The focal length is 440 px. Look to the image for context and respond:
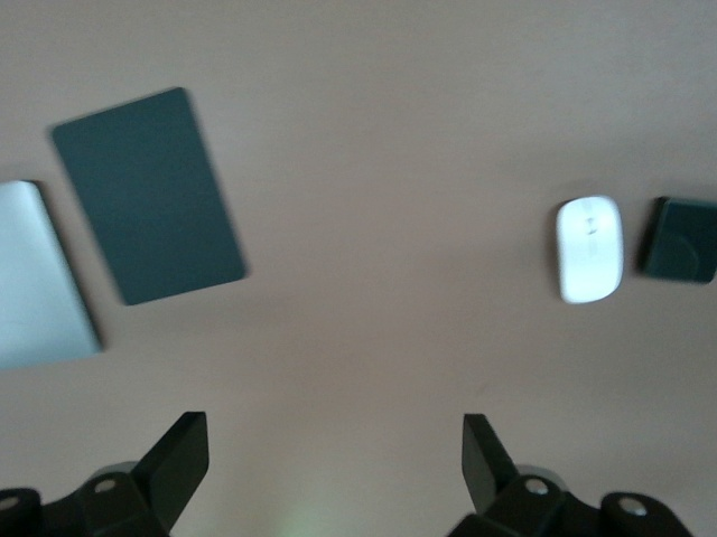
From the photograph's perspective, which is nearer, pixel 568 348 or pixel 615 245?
pixel 615 245

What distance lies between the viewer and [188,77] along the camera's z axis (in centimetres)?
42.9

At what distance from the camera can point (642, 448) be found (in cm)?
52.4

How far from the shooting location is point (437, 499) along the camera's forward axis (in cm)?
56.3

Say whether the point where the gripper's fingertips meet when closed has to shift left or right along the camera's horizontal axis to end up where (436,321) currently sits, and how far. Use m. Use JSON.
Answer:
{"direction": "right", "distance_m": 0.094}

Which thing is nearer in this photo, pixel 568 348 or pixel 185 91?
pixel 185 91

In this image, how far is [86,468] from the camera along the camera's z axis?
0.578 m

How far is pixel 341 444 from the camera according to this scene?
0.546 metres

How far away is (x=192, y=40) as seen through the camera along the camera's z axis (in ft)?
1.375

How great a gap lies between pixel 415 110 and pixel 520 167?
121 mm

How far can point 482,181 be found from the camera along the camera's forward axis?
17.49 inches

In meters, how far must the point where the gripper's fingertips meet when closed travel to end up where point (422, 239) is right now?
0.325

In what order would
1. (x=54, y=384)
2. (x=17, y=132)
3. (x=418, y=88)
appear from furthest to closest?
(x=54, y=384) > (x=17, y=132) > (x=418, y=88)

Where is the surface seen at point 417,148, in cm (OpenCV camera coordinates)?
(5.6, -12.6, 43.8)

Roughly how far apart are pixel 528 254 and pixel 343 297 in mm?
206

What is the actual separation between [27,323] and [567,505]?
1.989 ft

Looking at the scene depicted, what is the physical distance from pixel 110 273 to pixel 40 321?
4.31 inches

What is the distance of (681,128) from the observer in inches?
16.50

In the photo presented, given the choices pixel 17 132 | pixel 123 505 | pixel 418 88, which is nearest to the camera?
pixel 123 505

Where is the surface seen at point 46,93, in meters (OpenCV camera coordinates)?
(-0.322, -0.184, 0.440)

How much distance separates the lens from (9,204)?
1.533 feet

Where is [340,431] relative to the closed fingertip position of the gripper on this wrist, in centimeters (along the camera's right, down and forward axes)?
(-1.7, 13.5, 37.6)

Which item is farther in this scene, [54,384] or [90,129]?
[54,384]

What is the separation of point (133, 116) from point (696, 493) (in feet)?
2.590

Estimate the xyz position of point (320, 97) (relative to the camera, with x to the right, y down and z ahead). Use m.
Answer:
(-0.041, -0.174, 0.428)

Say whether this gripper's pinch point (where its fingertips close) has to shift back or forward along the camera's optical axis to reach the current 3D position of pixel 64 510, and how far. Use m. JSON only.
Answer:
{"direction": "back", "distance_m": 0.062}

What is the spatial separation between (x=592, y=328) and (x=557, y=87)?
0.260m
